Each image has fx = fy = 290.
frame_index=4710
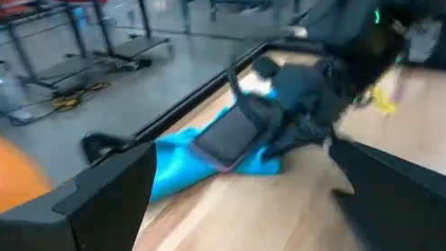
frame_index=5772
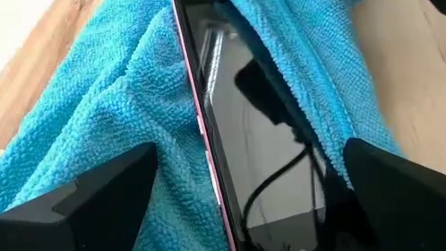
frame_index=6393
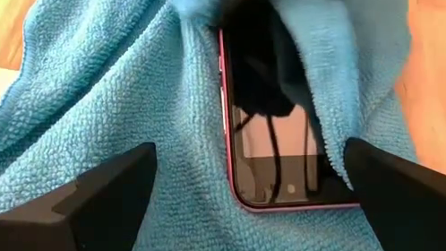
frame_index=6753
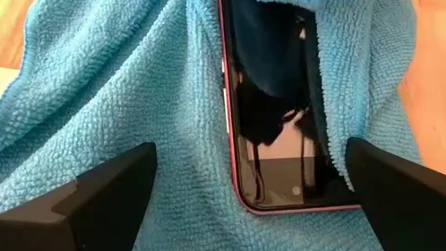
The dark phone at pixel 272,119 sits 16 mm from the gripper's fingertips.
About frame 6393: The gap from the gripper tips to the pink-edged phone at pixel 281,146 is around 14 mm.
